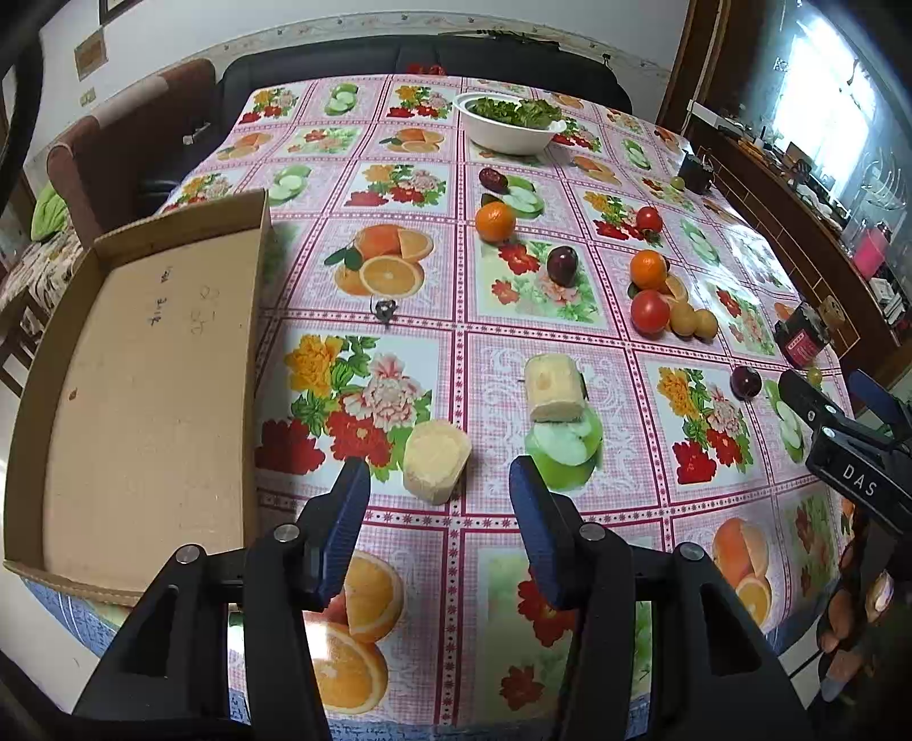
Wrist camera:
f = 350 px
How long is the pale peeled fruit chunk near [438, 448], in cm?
Approximately 3.8 centimetres.
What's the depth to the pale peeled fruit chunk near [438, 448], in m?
The camera is 0.153 metres from the pale peeled fruit chunk near [438, 448].
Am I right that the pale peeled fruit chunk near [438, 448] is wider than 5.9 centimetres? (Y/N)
N
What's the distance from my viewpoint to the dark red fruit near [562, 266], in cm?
The dark red fruit near [562, 266] sits about 24.3 centimetres away.
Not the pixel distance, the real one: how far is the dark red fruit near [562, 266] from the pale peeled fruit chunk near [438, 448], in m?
They're about 0.172 metres apart.
